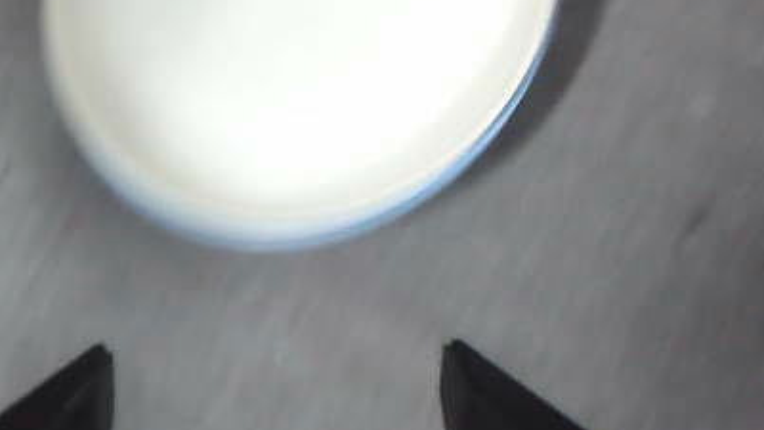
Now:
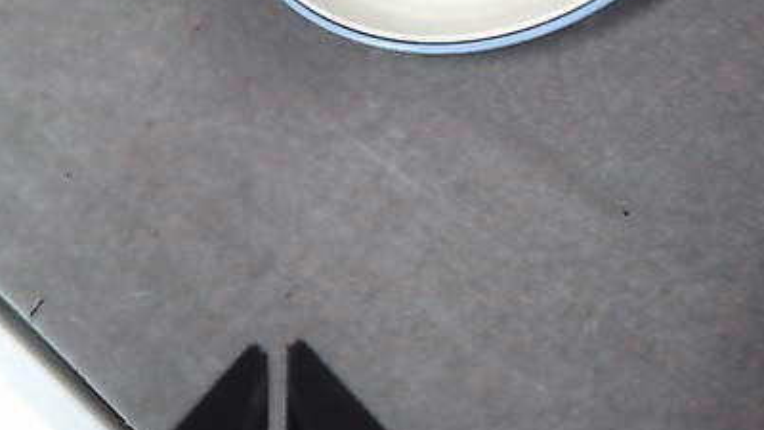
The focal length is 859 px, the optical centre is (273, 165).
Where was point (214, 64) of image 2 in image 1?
[87, 259]
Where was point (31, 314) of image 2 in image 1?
out of view
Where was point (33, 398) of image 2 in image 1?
out of view
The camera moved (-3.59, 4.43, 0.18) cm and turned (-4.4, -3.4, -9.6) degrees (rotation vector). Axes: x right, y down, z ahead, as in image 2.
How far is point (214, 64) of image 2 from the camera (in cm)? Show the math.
Match in image 1: (87, 259)
Lens distortion: small
With the camera's turn undone = (87, 259) rotated by (4.4, 3.4, 9.6) degrees = (133, 165)
Parallax in y = 165 - 64 = 101 px
Pixels from centre = 165 - 165 = 0 px
Depth = (focal length * move down - pixels from centre * move ahead) / parallax = (859 * 4.43 - 0 * 0.18) / 101 = (3805.37 - 0) / 101 = 3805.37 / 101 = 37.7 cm
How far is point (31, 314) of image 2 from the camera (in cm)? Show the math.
Match in image 1: out of view, so can't triangulate
Depth by eye ~ 37.3 cm
